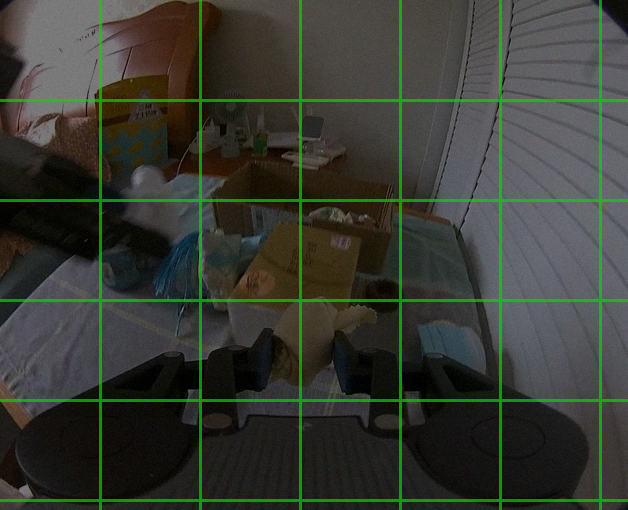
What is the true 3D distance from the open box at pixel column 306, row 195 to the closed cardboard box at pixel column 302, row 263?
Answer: 220 millimetres
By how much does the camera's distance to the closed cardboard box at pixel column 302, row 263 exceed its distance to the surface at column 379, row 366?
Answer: 183 millimetres
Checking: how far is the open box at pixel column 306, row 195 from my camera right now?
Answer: 456 millimetres
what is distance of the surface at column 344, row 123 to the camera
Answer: 925 millimetres
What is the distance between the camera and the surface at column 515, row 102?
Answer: 282 millimetres
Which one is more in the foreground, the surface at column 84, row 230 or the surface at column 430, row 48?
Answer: The surface at column 84, row 230
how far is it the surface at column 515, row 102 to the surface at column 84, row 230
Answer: 484 millimetres
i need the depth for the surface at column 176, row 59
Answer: 743 millimetres
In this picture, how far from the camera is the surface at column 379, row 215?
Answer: 443 millimetres
